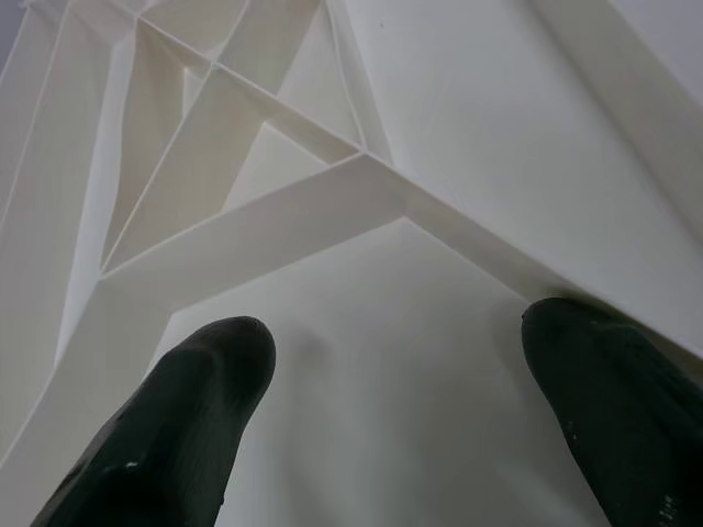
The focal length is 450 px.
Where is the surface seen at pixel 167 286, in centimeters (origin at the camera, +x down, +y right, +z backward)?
(0.7, -6.4, -15.1)

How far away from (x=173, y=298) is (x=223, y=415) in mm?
90

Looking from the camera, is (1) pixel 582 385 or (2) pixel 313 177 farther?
(2) pixel 313 177

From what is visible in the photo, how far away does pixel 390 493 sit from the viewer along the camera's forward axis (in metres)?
0.110

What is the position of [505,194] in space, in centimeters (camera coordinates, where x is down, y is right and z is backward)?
(-2.0, 4.2, -12.6)

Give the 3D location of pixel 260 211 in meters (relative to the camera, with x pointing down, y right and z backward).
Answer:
(-0.016, -0.028, -0.131)

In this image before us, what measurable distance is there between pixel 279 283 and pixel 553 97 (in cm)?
10.1

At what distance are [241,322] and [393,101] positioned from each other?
0.339 feet

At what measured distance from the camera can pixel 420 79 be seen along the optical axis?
157 millimetres

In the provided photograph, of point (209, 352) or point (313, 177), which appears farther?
point (313, 177)

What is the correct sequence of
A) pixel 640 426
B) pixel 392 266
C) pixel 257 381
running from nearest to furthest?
pixel 640 426
pixel 257 381
pixel 392 266

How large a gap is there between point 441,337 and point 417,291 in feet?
0.049

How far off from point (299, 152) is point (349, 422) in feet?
0.334

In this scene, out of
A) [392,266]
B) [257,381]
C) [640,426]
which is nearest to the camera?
[640,426]

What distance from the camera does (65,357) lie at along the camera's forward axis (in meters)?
0.151

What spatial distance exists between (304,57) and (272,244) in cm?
9.7

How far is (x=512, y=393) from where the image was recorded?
107mm

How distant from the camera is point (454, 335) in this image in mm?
114

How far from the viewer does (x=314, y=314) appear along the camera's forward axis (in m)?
0.139

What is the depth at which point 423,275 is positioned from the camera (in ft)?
0.408

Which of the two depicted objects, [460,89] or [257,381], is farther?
[460,89]

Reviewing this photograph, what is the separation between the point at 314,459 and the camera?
0.122 m

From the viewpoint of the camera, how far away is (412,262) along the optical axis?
12.7cm
